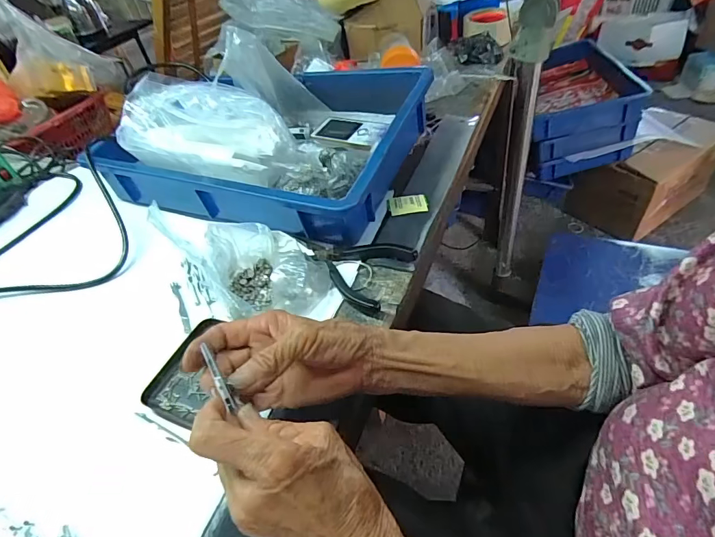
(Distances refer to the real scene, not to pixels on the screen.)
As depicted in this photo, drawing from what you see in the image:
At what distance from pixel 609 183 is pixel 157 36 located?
154.5 centimetres

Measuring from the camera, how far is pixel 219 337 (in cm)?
29.8

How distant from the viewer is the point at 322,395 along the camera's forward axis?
0.302m

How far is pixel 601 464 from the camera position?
0.937 feet

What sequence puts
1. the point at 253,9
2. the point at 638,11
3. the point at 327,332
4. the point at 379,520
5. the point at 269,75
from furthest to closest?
the point at 638,11
the point at 253,9
the point at 269,75
the point at 327,332
the point at 379,520

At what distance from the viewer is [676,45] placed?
200.1 centimetres

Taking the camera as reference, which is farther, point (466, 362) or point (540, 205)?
point (540, 205)

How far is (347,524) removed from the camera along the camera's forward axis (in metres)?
0.218

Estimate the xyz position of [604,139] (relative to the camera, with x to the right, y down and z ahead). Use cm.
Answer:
(67.9, -35.5, 116.0)

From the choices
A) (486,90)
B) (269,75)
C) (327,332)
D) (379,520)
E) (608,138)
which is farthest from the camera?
(608,138)

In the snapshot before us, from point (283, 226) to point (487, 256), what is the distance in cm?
103.0

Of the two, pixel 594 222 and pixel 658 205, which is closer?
pixel 658 205

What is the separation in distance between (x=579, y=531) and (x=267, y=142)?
0.499 m

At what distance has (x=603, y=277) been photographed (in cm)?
110.3

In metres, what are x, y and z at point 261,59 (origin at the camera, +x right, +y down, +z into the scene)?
(-0.136, -0.295, 0.597)

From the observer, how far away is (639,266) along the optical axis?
110.7 centimetres

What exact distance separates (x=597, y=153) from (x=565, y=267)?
347mm

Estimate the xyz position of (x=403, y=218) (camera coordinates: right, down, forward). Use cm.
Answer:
(5.4, -5.9, 49.5)

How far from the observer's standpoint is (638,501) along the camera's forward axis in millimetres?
241

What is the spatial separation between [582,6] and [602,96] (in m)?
1.204

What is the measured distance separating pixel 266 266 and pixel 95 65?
984mm

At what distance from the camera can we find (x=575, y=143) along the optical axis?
3.816 ft

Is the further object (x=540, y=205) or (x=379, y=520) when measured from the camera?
(x=540, y=205)
